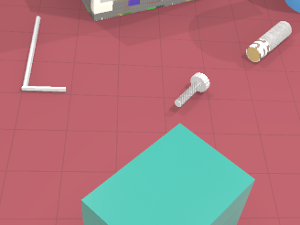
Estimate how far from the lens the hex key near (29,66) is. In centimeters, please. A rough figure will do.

36 centimeters

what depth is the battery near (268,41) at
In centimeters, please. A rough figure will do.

39 centimeters

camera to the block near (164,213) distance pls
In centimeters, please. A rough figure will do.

23 centimeters

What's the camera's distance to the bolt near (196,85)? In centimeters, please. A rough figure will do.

35 centimeters

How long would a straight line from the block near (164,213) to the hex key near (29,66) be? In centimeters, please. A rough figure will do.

19 centimeters

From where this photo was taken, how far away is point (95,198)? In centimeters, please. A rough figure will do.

23 centimeters

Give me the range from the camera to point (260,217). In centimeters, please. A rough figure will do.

29 centimeters

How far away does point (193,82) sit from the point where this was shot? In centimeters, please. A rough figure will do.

36 centimeters

